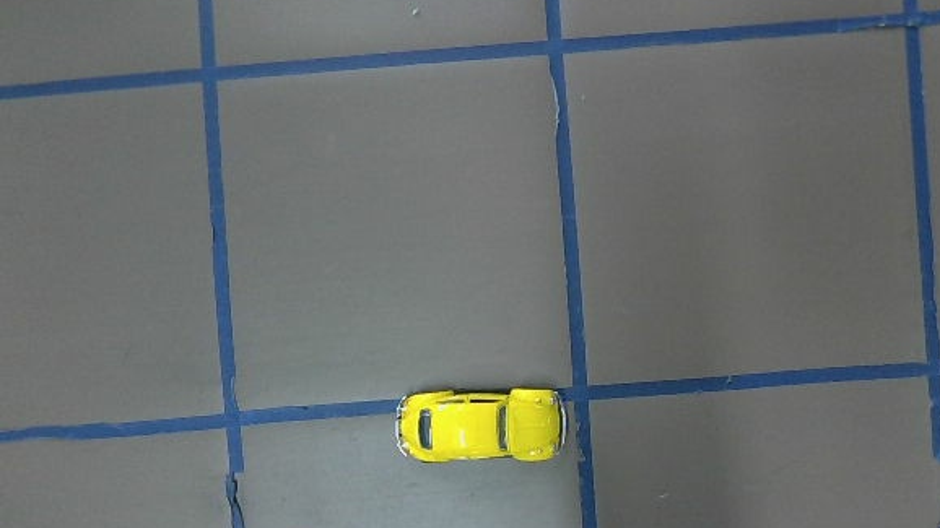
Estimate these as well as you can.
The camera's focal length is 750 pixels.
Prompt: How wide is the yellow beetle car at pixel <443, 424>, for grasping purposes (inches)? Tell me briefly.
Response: Roughly 1.6 in.

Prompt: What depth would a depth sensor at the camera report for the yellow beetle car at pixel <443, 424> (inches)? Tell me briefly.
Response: Around 18.8 in.

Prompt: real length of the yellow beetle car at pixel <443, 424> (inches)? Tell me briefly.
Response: 4.4 in or so.

